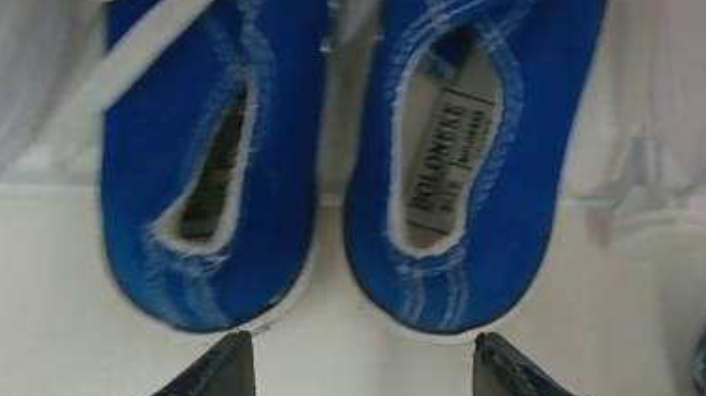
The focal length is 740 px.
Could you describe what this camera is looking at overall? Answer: A pair of cloth shoes with stitched openings sits side by side on a pale surface, with their toes pointing toward the camera's gripper. Two dark gripper tips poke in at the bottom edge, and blurry whitish objects show at the sides.
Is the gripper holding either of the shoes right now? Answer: No, it isn't.
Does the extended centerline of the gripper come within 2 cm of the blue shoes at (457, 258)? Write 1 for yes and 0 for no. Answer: 0
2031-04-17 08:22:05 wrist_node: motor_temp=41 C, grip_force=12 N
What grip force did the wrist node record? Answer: The recorded grip force was 12 N.
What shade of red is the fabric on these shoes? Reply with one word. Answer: Blue
